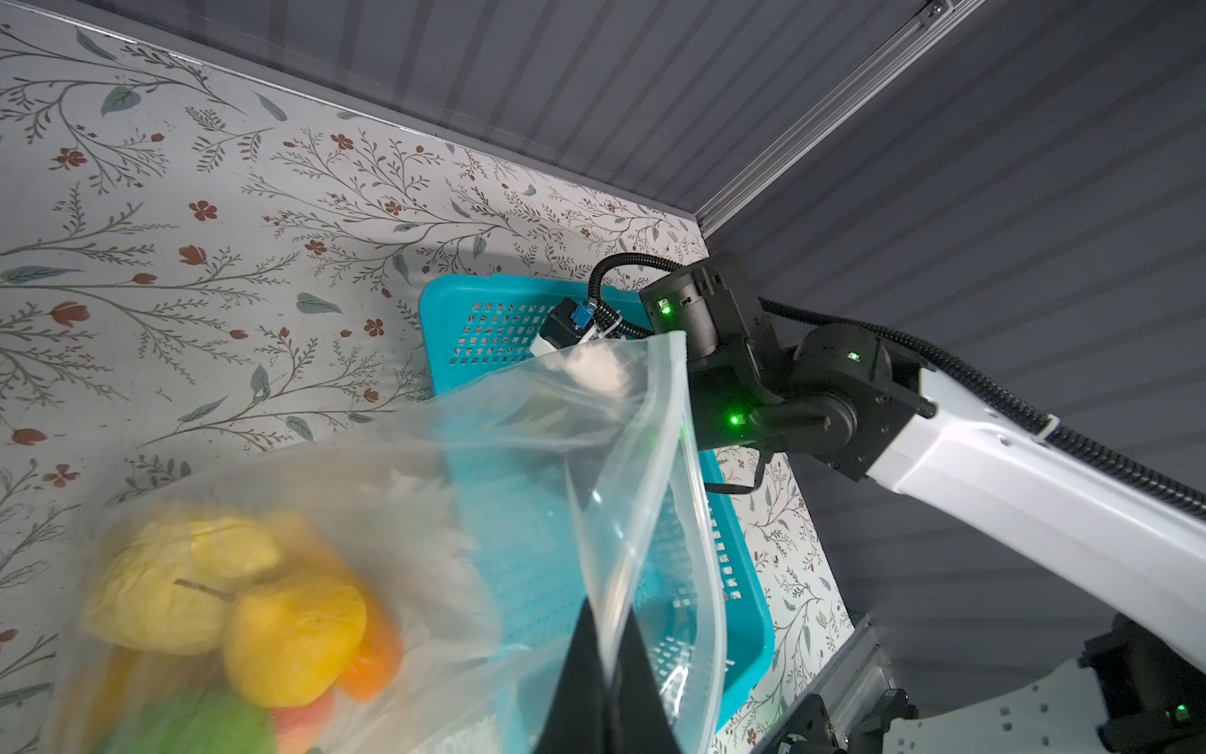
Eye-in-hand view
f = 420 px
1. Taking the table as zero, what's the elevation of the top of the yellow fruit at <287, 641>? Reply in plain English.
Its top is 100 millimeters up.
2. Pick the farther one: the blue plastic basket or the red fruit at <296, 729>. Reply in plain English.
The blue plastic basket is the more distant one.
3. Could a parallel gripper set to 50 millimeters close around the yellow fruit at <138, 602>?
no
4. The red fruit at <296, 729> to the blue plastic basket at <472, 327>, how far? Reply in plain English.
Looks like 258 millimeters.
